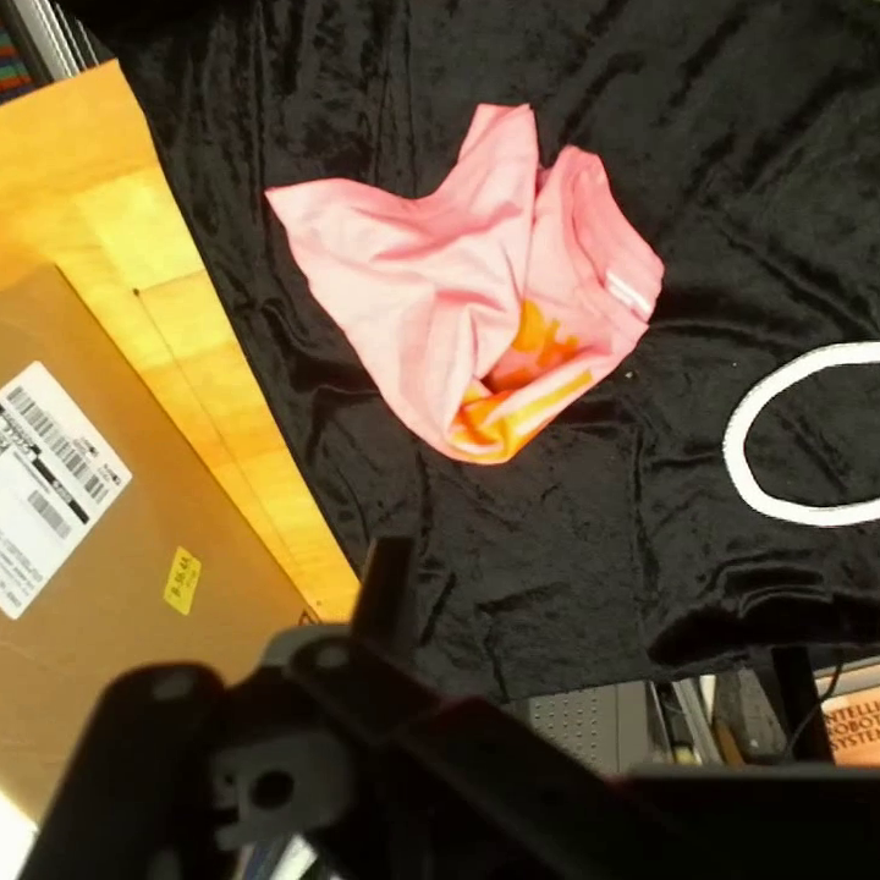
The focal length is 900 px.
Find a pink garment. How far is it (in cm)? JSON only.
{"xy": [483, 282], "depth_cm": 55.1}
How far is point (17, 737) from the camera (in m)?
0.485
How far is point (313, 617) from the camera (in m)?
0.799
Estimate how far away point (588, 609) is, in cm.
75.9
